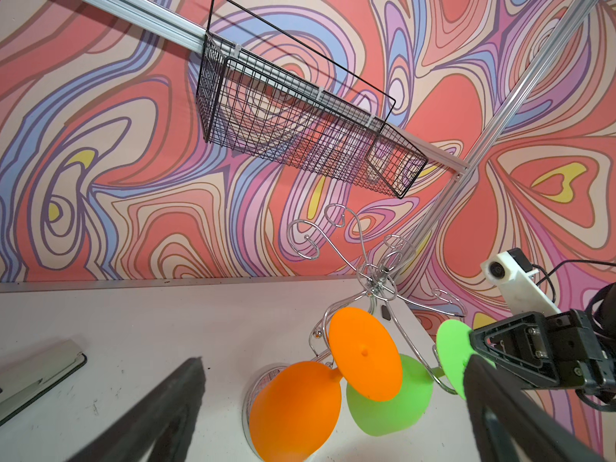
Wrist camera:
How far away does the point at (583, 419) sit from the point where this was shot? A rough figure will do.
53 centimeters

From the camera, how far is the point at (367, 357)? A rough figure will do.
21 centimeters

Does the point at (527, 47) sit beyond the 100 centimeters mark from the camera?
no

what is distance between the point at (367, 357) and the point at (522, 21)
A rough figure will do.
83 centimeters

